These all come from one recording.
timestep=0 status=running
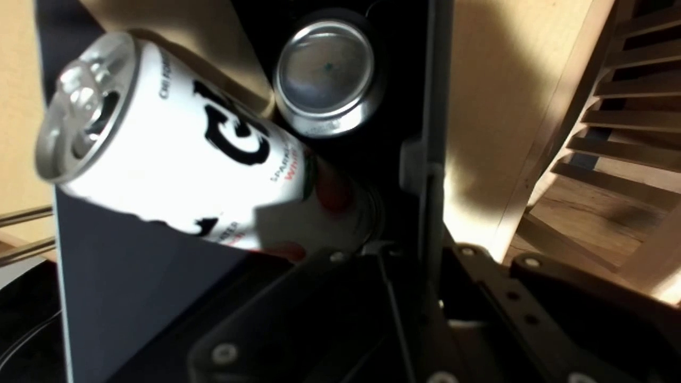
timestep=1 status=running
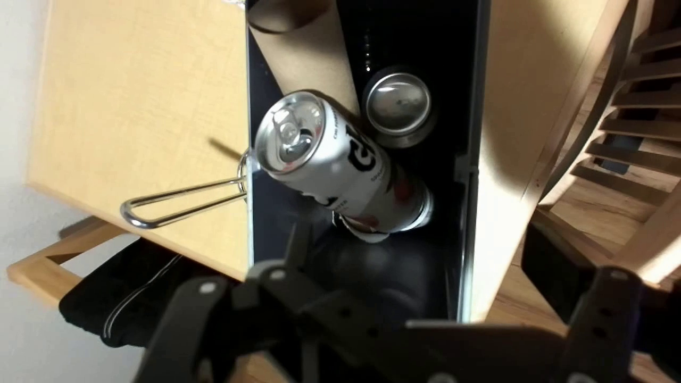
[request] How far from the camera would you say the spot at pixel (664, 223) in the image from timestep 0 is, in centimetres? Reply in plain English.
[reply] Close to 40.2 centimeters.
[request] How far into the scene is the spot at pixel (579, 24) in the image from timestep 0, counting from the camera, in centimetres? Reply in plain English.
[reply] Approximately 43.0 centimeters.
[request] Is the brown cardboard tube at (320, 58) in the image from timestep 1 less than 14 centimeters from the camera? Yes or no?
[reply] No
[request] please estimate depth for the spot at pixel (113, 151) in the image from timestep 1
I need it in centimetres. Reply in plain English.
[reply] That's 71.4 centimeters.
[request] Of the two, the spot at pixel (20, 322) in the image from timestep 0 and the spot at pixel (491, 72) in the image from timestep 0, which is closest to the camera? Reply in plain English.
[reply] The spot at pixel (491, 72) in the image from timestep 0, by the look of it.
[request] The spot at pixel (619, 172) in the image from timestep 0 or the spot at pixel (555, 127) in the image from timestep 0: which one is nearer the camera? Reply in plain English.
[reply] Going with the spot at pixel (555, 127) in the image from timestep 0.
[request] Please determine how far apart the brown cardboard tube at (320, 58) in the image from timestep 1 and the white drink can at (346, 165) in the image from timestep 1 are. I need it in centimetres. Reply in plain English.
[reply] Roughly 6.7 centimeters in a straight line.
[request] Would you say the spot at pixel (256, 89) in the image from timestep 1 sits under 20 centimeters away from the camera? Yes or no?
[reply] No
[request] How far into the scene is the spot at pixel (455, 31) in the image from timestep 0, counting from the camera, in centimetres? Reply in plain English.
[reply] Close to 44.9 centimeters.
